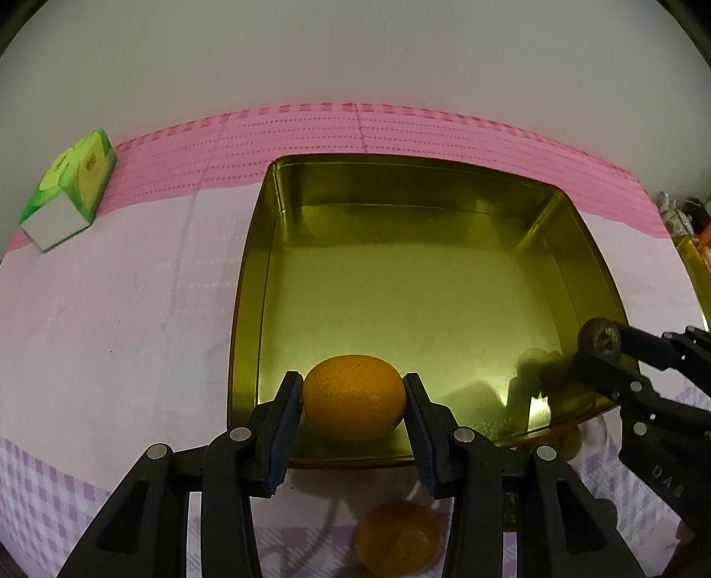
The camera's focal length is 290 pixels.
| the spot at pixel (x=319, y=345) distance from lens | 0.161 meters |
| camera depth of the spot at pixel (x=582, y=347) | 0.124 meters |
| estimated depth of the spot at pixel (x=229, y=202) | 0.214 meters |
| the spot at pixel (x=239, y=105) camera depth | 0.287 meters |
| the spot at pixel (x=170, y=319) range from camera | 0.160 meters |
